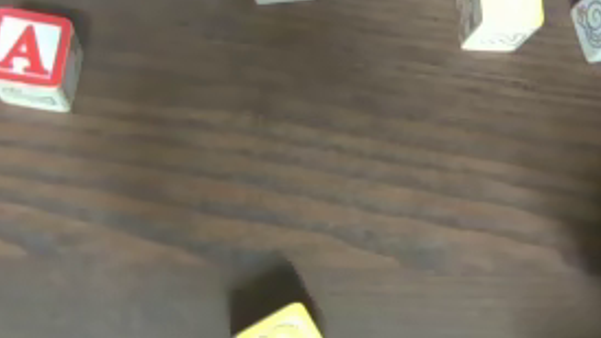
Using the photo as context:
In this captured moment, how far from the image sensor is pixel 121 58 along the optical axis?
0.32m

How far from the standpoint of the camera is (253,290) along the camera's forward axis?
1.010ft

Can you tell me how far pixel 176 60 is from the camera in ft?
1.07

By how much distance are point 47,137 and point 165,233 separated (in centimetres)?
6.5

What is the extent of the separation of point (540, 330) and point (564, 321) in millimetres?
13

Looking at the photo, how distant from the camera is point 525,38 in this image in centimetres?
33.6

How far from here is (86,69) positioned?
1.053ft

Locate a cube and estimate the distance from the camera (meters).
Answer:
[31,53], 0.288 meters

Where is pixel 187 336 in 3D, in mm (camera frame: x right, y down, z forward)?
(-48, 71, 299)

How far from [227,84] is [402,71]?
0.273ft

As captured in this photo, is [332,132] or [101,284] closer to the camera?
[101,284]

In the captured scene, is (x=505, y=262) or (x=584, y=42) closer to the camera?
(x=505, y=262)

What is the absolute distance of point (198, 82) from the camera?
32.7 centimetres

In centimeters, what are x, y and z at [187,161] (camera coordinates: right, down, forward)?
(-4.9, -0.3, 31.7)

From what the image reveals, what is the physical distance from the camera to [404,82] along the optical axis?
34.2cm

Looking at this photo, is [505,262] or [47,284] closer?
[47,284]

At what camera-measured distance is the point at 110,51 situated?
32.4 centimetres

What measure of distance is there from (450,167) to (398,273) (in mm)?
57
